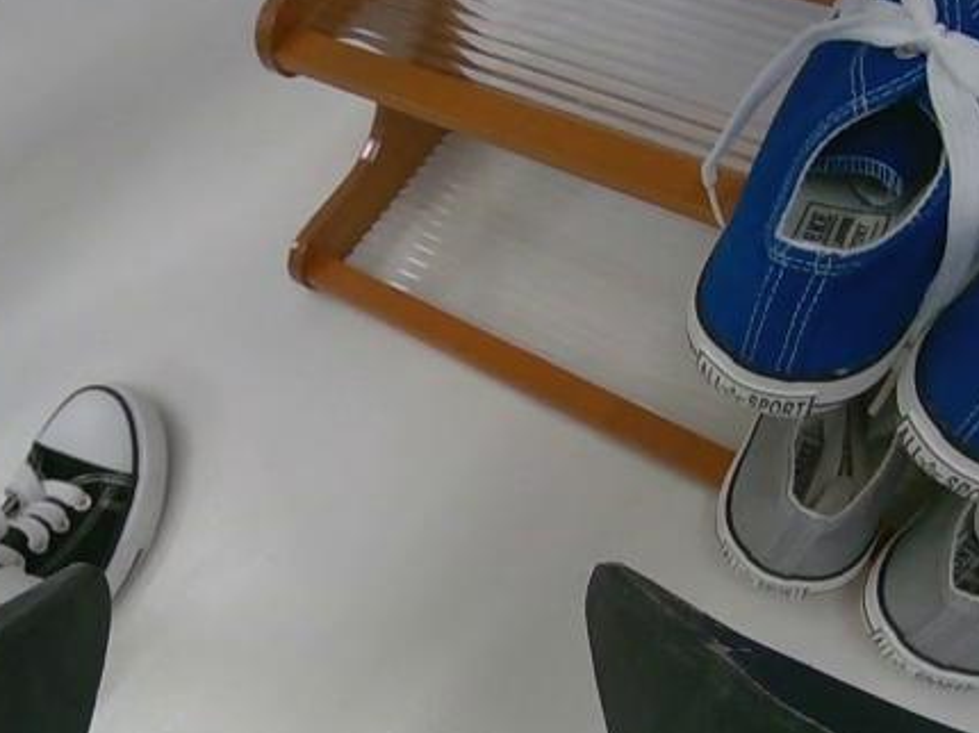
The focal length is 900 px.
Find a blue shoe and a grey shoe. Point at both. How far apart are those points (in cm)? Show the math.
Blue shoe: pixel (957, 37), depth ~ 25.9 cm
Grey shoe: pixel (811, 481), depth ~ 35.6 cm
Offset in the image plane ~ 13.2 cm
Depth offset = 35.6 - 25.9 = 9.7 cm
Straight-line distance = sqrt(offset in the image plane**2 + depth offset**2) = sqrt(13.2**2 + 9.7**2) = 16.4 cm
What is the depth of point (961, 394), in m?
0.250
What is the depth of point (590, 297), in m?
0.519
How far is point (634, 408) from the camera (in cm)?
46.5
